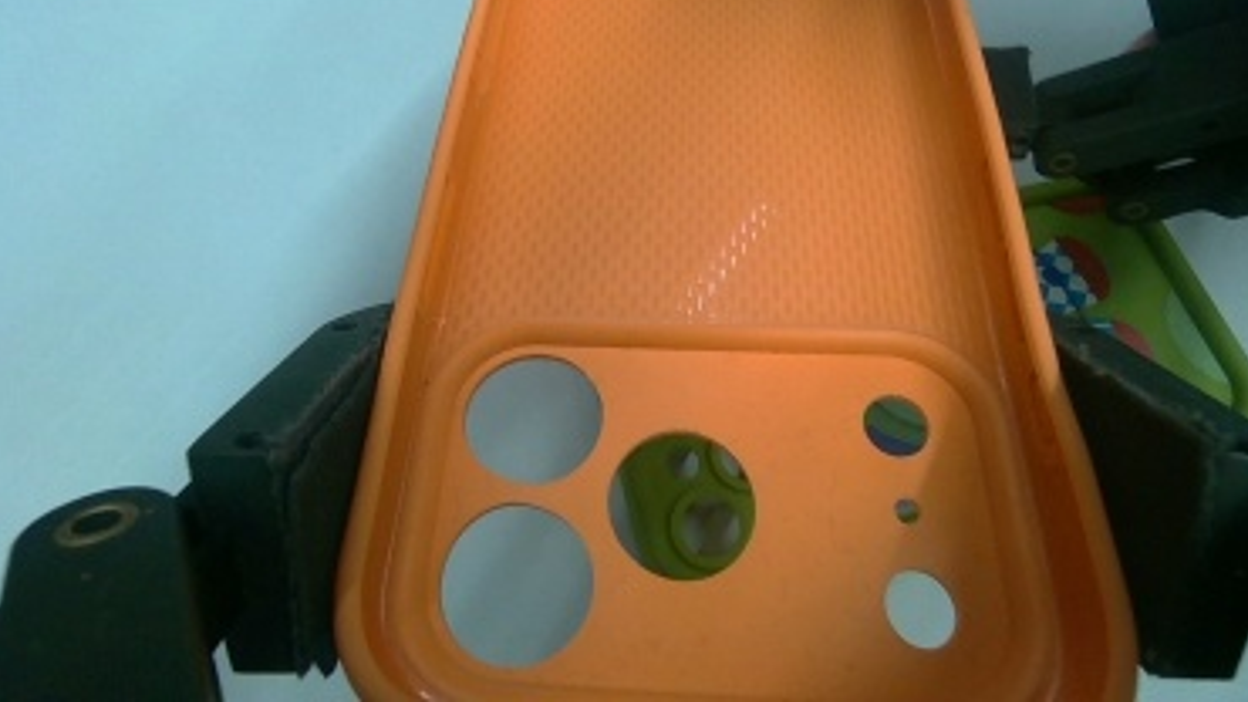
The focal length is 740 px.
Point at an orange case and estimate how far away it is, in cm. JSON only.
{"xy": [720, 214], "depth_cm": 10.0}
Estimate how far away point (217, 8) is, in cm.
22.3
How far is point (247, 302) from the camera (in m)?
0.19
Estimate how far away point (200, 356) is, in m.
0.18
